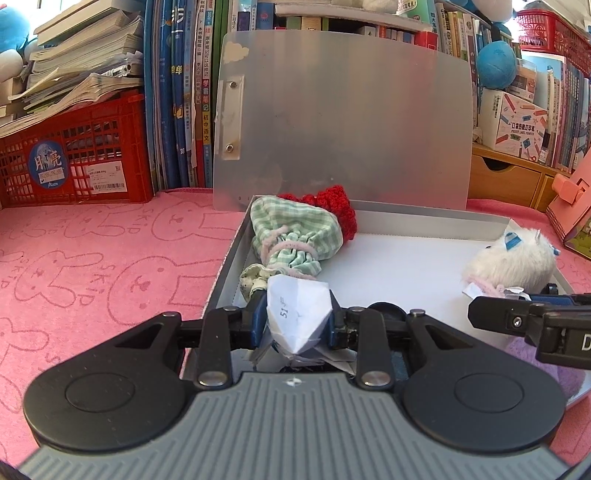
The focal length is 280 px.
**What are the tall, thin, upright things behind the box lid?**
Books

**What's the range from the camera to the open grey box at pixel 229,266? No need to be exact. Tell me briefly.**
178 millimetres.

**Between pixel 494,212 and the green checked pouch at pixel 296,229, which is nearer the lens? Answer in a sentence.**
I'd say the green checked pouch at pixel 296,229.

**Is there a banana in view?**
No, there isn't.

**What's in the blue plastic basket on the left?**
The basket is red; it holds papers and books.

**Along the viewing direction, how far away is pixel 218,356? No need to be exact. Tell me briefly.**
Roughly 69 millimetres from the viewpoint.

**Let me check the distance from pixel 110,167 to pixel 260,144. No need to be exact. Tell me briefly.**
Approximately 200 millimetres.

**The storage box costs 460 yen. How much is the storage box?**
460 yen

